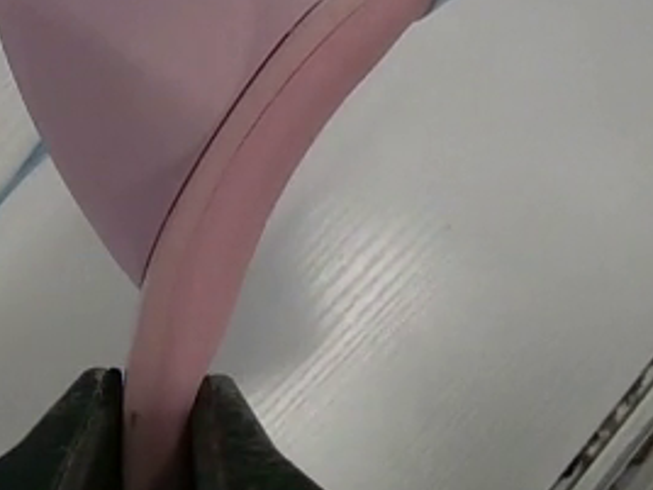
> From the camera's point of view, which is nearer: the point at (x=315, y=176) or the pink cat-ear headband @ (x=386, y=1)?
the pink cat-ear headband @ (x=386, y=1)
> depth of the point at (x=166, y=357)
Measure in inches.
4.8 inches
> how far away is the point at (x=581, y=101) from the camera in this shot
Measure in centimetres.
34.3 centimetres
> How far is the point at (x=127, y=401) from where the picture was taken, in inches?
4.9 inches
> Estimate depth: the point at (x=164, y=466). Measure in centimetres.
12.1 centimetres
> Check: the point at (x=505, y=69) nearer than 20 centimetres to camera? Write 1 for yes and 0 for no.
0
